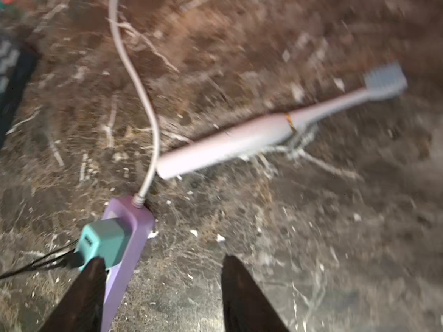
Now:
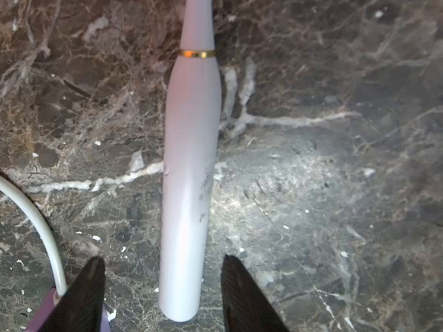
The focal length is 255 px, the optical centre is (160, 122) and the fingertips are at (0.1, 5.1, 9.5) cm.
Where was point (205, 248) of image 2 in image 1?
[237, 216]
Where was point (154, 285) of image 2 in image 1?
[192, 227]
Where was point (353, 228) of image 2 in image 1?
[334, 250]
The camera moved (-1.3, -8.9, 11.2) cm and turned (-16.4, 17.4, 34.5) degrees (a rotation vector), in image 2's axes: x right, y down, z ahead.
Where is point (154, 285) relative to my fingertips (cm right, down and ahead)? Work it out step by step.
In image 1: (192, 227)
Lens distortion: small
Without the rotation = (192, 227) rotated by (16.4, -17.4, -34.5) degrees = (148, 140)
Parallax in y = 140 - 285 = -145 px
Pixels from centre = 140 - 122 = 18 px
Depth = (focal length * move down - pixels from centre * move ahead) / parallax = (255 * (-8.9) - 18 * 11.2) / (-145) = (-2269.5 - 201.6) / (-145) = -2471.1 / (-145) = 17.0 cm
Right of the camera ~ -0.4 cm
Down from the camera ~ 10.1 cm
From the fingertips = (right, down, depth) - fingertips = (-0.4, 10.1, 17.0) - (0.1, 5.1, 9.5) = (-0.5, 5.0, 7.5) cm
Between the fingers? no
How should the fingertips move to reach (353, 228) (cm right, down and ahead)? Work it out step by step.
In image 1: (334, 250)
Lens distortion: small
Without the rotation = (334, 250) rotated by (16.4, -17.4, -34.5) degrees = (249, 84)
Parallax in y = 84 - 228 = -144 px
Pixels from centre = 84 - 122 = -38 px
Depth = (focal length * move down - pixels from centre * move ahead) / parallax = (255 * (-8.9) - (-38) * 11.2) / (-144) = (-2269.5 - (-425.6)) / (-144) = -1843.9 / (-144) = 12.8 cm
Right of the camera ~ 9.8 cm
Down from the camera ~ 4.9 cm
From the fingertips = (right, down, depth) - fingertips = (9.8, 4.9, 12.8) - (0.1, 5.1, 9.5) = (9.7, -0.2, 3.3) cm
Between the fingers? no
